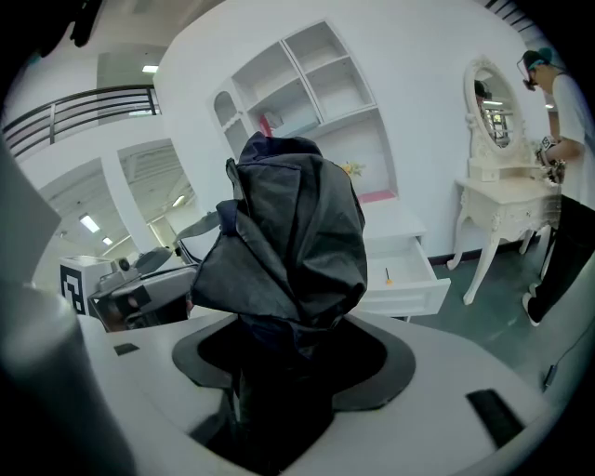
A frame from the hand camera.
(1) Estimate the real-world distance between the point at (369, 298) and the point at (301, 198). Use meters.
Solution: 0.405
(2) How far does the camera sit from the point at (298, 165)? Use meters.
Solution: 0.083
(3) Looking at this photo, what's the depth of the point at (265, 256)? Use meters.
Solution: 0.077
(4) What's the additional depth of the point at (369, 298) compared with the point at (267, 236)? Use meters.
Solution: 0.282
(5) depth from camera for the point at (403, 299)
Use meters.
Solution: 0.319
